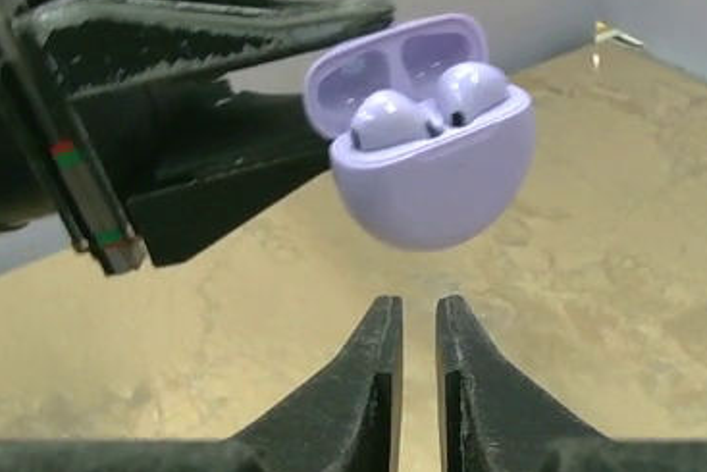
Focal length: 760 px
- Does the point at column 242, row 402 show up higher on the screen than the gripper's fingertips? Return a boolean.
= false
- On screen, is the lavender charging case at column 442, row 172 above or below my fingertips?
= above
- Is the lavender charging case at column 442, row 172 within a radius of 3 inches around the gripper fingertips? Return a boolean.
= true
